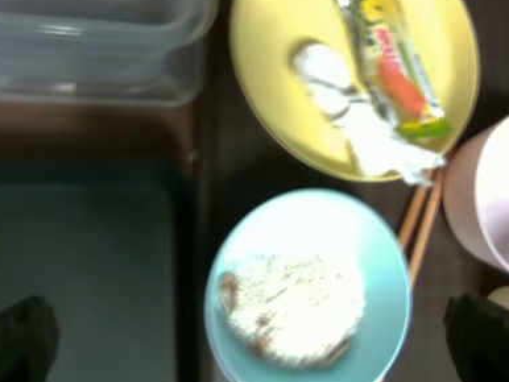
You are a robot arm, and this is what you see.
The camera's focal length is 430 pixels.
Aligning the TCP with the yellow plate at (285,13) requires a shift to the right.
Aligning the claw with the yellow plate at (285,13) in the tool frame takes 1.0 inches right and 1.4 inches up.
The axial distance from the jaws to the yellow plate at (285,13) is 9.4 inches.
